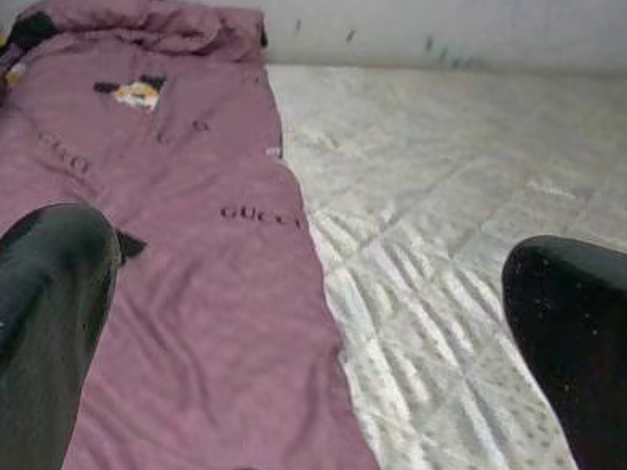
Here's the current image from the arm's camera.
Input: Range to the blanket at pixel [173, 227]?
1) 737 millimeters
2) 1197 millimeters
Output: 1) 737 millimeters
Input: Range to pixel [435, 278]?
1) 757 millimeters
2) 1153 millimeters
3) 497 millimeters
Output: 1) 757 millimeters
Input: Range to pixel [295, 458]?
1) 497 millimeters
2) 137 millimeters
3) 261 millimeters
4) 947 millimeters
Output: 1) 497 millimeters
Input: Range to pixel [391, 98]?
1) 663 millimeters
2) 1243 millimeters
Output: 2) 1243 millimeters
